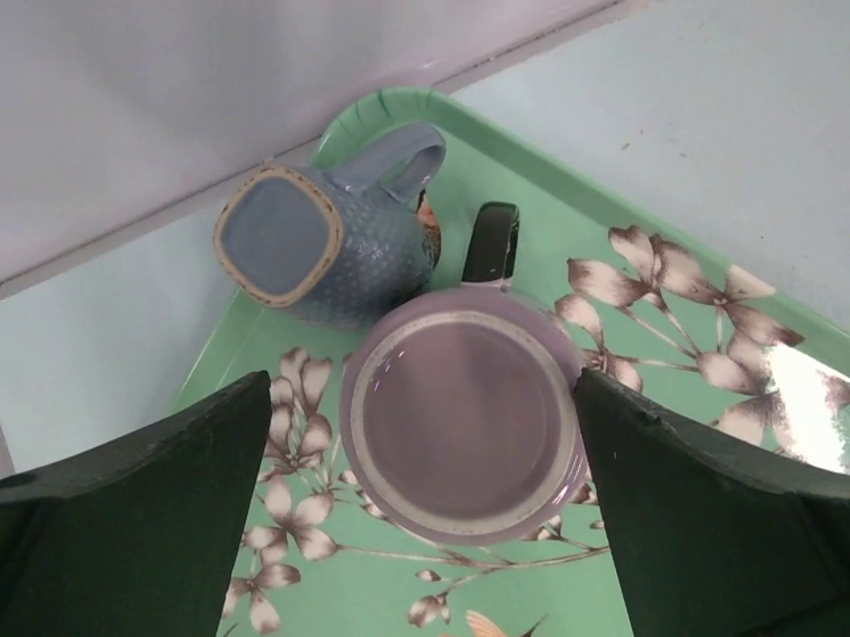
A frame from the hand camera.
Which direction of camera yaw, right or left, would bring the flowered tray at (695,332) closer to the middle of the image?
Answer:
right
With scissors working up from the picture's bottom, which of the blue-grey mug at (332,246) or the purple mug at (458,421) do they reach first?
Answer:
the purple mug
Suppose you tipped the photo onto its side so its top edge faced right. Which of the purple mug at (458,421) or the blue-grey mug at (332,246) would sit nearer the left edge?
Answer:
the purple mug
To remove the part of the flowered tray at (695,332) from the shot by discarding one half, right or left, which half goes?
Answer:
right
